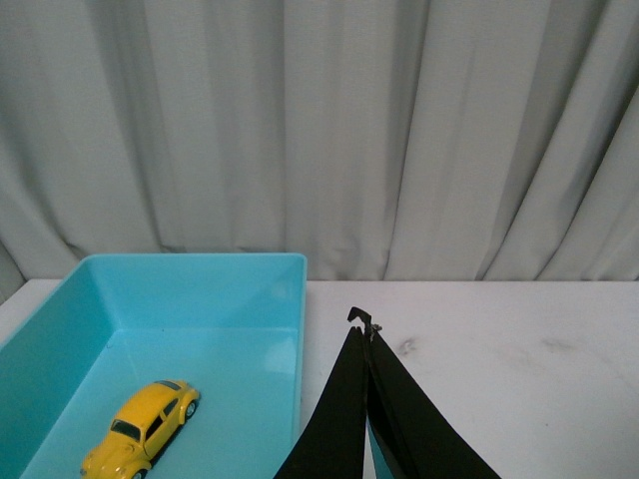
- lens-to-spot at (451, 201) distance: 481 mm
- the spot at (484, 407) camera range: 393 mm
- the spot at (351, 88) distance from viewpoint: 400 mm
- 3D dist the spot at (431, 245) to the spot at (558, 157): 177 mm
